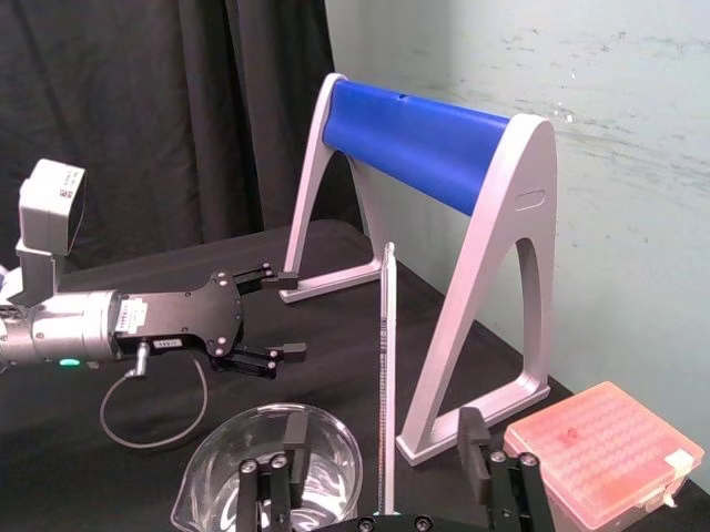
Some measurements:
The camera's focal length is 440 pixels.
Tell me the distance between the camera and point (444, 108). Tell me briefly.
Looks like 0.335 metres.
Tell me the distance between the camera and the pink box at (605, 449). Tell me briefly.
Looks like 0.317 metres.
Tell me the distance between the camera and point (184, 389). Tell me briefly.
Looks like 0.445 metres.
